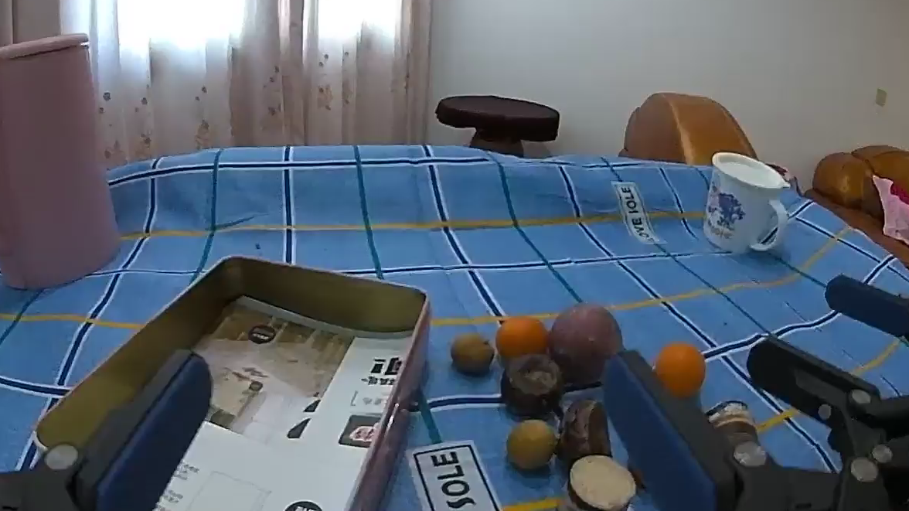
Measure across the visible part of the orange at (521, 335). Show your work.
True size ≈ 3.3 cm
Endpoints: (495, 340), (546, 332)
Apparent size = √((546 − 495)² + (340 − 332)²) = 52 px
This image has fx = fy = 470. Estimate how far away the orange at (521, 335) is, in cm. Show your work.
Distance from the camera = focal length × true size / apparent size = 470 × 3.3 / 52 = 29.8 cm
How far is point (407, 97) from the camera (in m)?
2.418
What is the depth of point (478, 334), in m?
0.292
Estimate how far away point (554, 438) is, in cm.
20.8
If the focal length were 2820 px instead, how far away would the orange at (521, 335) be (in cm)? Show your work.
Distance from the camera = focal length × true size / apparent size = 2820 × 3.3 / 52 = 179.0 cm
